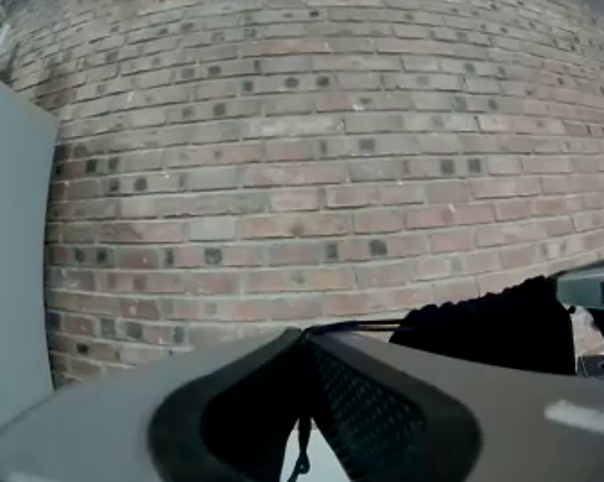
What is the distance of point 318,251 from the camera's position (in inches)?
22.70

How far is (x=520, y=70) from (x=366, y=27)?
0.505 meters

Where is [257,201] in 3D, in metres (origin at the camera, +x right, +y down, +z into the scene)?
(-0.098, -0.085, 0.577)

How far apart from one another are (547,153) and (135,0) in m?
1.366

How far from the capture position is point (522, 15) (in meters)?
0.600

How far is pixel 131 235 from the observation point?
572 millimetres

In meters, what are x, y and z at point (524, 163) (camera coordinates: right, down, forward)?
(0.597, -0.187, 0.585)

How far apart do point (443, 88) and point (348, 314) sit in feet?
2.007

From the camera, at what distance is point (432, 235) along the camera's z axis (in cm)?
58.0

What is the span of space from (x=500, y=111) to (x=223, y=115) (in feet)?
2.423

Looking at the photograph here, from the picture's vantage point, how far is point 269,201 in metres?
0.578

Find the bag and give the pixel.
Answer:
[495,330]

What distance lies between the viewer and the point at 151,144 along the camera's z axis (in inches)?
22.72

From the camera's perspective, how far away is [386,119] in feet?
1.916

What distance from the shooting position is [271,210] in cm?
57.8
